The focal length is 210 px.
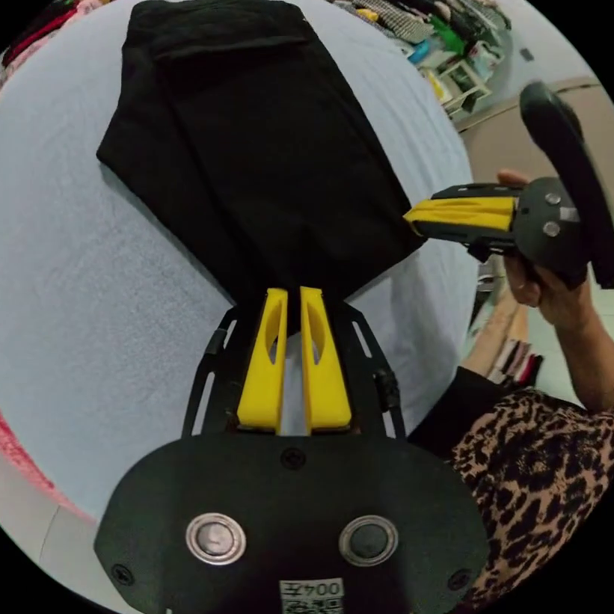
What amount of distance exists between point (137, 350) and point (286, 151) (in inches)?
11.58

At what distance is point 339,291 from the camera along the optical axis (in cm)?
26.4

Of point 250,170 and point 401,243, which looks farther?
point 401,243

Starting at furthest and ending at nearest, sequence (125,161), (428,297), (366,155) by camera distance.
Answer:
(428,297) → (366,155) → (125,161)

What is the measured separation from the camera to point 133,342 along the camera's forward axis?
186mm

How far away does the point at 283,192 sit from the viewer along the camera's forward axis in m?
0.216

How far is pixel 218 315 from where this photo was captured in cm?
22.2

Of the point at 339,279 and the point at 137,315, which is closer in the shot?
the point at 137,315

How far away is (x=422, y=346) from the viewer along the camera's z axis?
359 mm

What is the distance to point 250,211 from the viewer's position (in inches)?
8.10

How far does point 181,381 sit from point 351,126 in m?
0.420

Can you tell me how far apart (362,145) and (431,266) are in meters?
0.240

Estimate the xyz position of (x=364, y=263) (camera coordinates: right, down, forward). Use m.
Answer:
(0.077, -0.057, 0.270)

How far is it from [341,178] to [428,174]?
25.0cm

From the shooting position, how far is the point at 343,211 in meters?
0.248

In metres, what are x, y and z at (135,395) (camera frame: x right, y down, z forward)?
(-0.205, 0.111, 0.190)

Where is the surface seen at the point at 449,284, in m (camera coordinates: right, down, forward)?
(0.293, -0.042, 0.377)

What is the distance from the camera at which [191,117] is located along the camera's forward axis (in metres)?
0.158

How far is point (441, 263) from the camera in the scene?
0.361 m

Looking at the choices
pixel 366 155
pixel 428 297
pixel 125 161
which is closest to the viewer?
pixel 125 161

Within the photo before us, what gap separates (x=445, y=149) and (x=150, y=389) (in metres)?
0.748

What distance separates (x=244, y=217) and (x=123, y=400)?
26.8 centimetres
